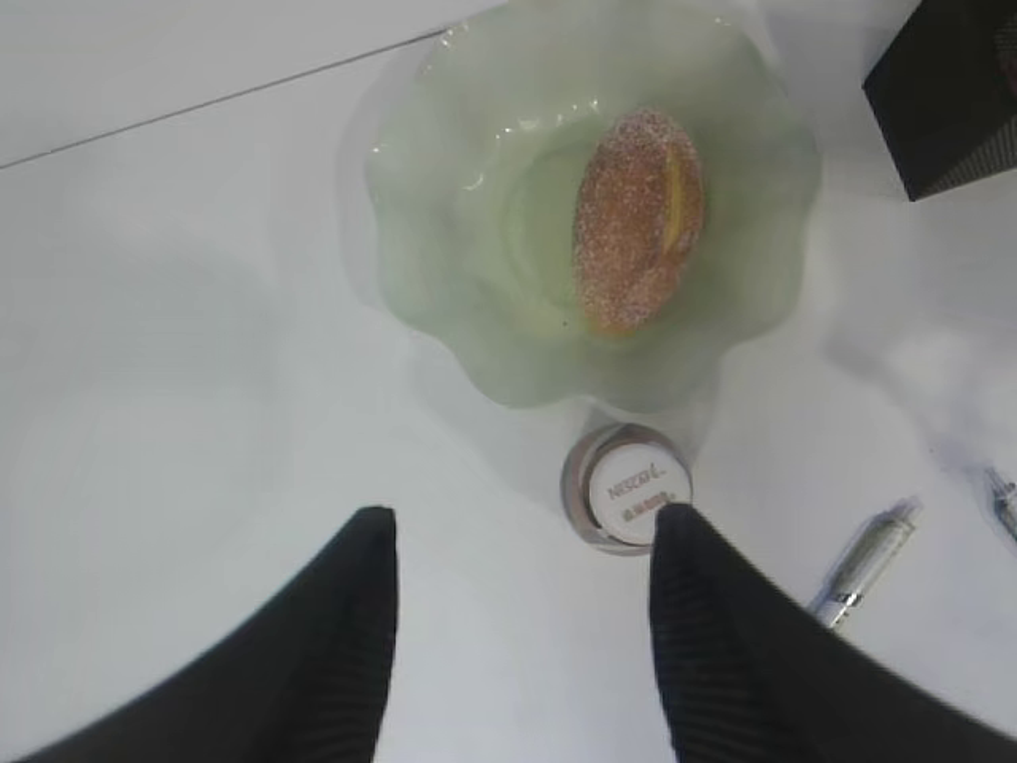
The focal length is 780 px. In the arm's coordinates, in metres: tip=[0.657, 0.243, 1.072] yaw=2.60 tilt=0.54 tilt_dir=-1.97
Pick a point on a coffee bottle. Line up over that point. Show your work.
Coffee bottle: pixel (628, 487)
Going straight down, the gripper lands at: (557, 512)
Offset right in the picture ~ 0.024 m
Offset up in the picture ~ 0.010 m
Picture right, in the arm's axes = (cos(yaw), sin(yaw)) = (cos(2.60), sin(2.60)) = (-0.857, 0.516)
Picture up, in the arm's axes = (-sin(yaw), cos(yaw)) = (-0.516, -0.857)
Move = offset right * picture right + offset up * picture up = 0.024 * (-0.857, 0.516) + 0.010 * (-0.516, -0.857) = (-0.026, 0.004) m
New position = tip + move = (0.657, 0.243) + (-0.026, 0.004) = (0.631, 0.247) m
Length of the move = sqrt((-0.026)**2 + 0.004**2) = 0.026 m
Lined up to begin with (within 0.02 m)? 0.026 >= 0.02, so no
